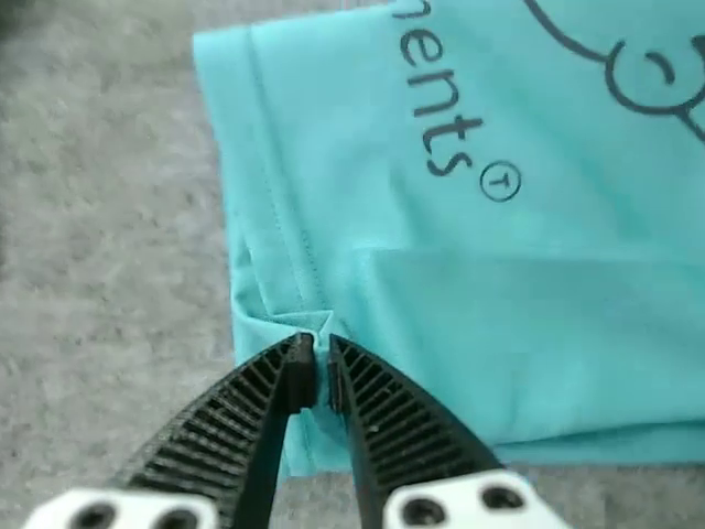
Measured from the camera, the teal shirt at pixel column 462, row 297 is 142 mm away.
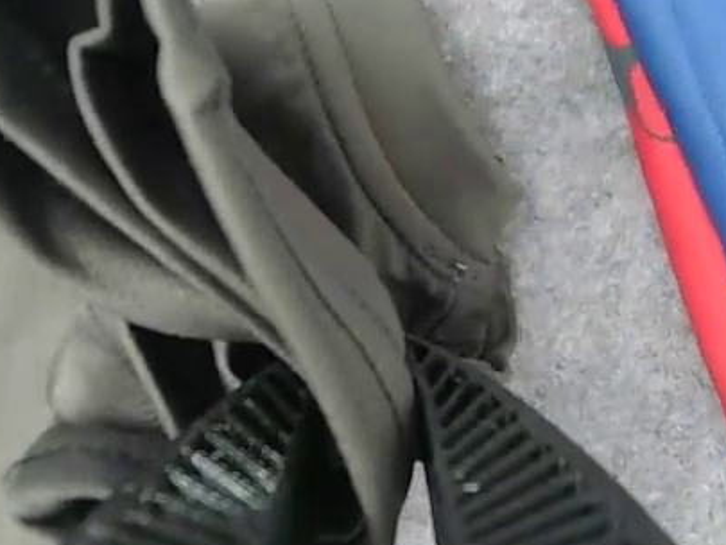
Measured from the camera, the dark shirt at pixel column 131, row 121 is 111 mm away.
